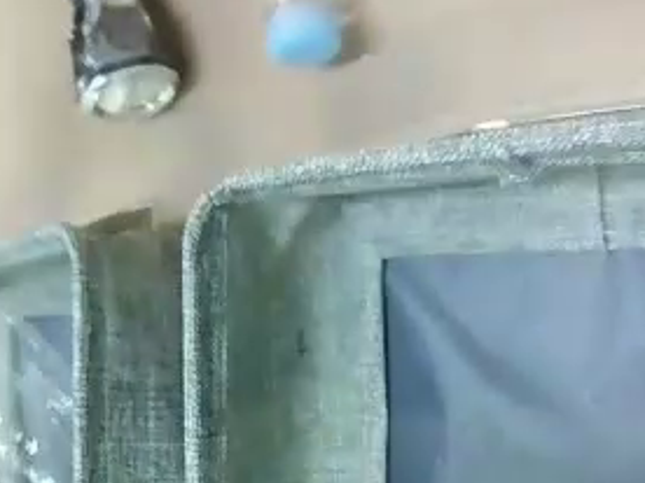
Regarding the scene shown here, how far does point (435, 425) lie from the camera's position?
13.78 inches

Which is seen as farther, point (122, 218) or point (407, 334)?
point (122, 218)

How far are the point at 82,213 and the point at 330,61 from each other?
0.224 meters

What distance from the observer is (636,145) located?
22.2 cm

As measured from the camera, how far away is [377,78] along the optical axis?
37.9cm

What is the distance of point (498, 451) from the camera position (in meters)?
0.329

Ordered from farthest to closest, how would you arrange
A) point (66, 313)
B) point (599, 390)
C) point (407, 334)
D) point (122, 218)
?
1. point (66, 313)
2. point (122, 218)
3. point (407, 334)
4. point (599, 390)

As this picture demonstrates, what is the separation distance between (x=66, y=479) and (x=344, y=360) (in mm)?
276

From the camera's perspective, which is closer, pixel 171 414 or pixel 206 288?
pixel 206 288

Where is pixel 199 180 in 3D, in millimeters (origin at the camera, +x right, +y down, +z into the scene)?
(-66, -34, 459)

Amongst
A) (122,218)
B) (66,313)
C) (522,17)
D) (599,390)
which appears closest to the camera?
(599,390)

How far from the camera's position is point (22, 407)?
583mm

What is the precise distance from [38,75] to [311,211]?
1.018 feet

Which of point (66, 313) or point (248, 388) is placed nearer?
point (248, 388)

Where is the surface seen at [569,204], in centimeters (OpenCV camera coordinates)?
(9.1, -1.5, 30.5)

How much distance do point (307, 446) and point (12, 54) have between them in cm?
39.7

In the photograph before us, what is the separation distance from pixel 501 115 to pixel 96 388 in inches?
8.26

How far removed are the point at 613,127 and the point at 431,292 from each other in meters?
0.144

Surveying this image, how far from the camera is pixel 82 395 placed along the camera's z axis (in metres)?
0.358

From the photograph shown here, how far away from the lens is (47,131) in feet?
1.869

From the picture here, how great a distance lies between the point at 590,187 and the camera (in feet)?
0.978

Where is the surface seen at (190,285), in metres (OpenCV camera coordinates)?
(-0.051, 0.017, 0.329)

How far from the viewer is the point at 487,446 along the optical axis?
0.332m
